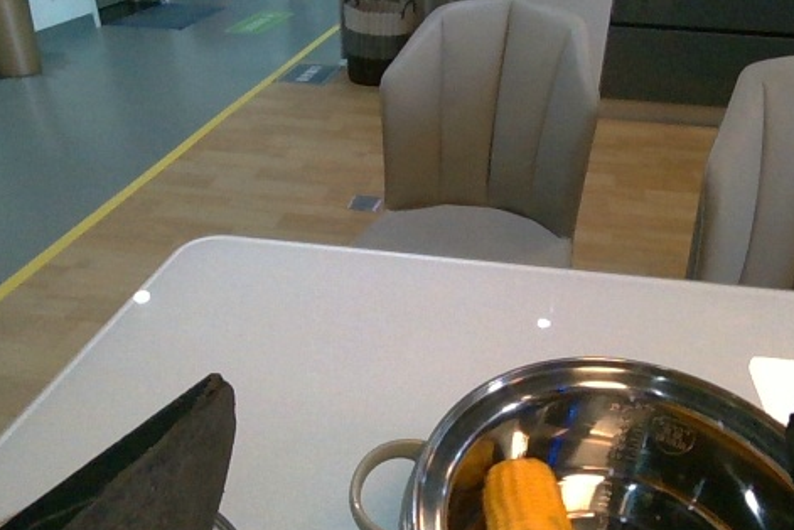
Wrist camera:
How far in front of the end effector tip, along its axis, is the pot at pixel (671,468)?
Roughly 227 millimetres.

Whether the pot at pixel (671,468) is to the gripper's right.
Yes.

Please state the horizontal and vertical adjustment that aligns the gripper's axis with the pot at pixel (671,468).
Right: 134 millimetres, down: 257 millimetres.

